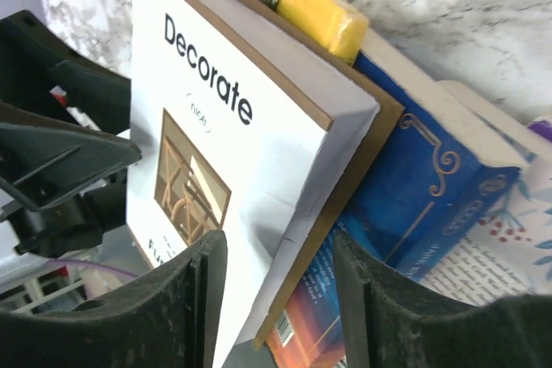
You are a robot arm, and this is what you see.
Q: If the yellow book at (327, 19) tows the blue book at (447, 165) behind it, which way is the pair heading in the image, left or right?
A. right
B. left
A: B
Q: If the blue book at (447, 165) and the white book at (252, 117) swapped places, which way would the blue book at (447, 165) have to move across the image, left or right?
A. left
B. right
A: A
Q: If a loop walks image rows from top to bottom, which of the white book at (252, 117) or the yellow book at (327, 19) does it hit last?
A. the white book
B. the yellow book
A: A
Q: Printing this photo line by line beginning at the top, would the white book at (252, 117) start printing earlier than the yellow book at (327, 19)?
A. yes
B. no
A: B
